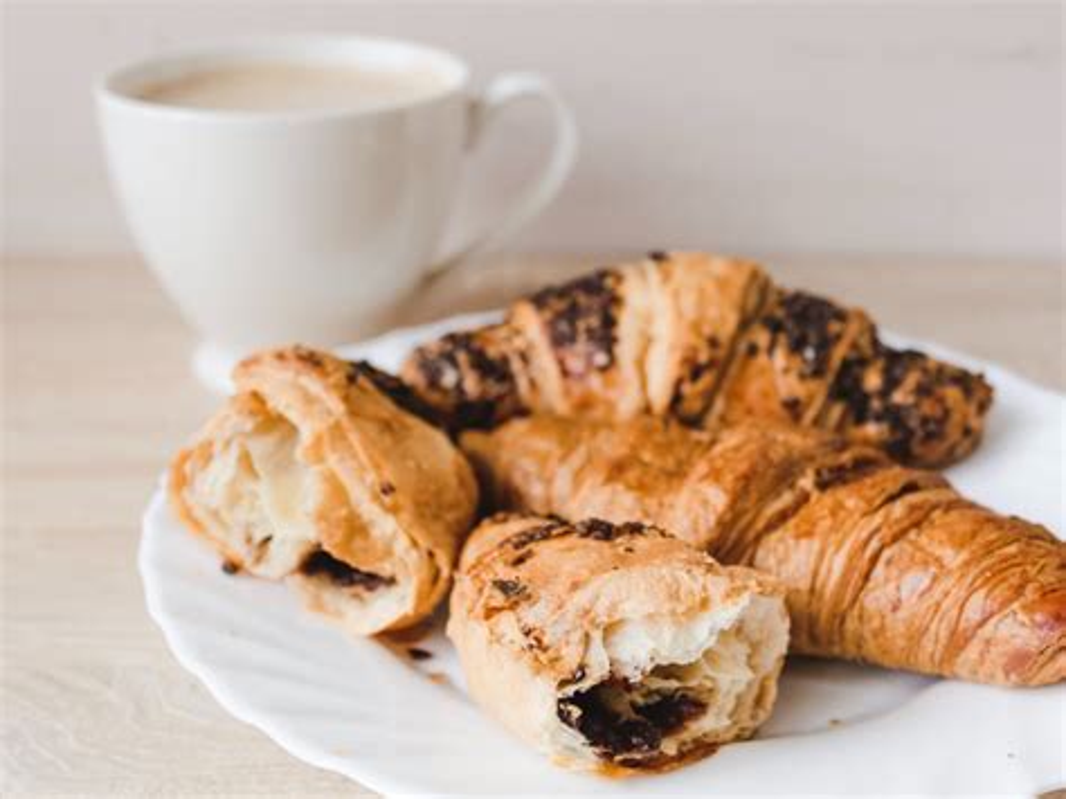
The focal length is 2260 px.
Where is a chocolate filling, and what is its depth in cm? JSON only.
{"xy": [630, 723], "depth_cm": 40.6}
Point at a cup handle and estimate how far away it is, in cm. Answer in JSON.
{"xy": [547, 174], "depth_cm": 60.0}
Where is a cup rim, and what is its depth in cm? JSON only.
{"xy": [262, 52], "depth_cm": 58.9}
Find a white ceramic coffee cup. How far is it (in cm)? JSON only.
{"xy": [304, 190], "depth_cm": 54.2}
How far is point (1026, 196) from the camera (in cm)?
64.9
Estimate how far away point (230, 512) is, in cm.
45.8
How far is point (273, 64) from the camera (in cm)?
58.9
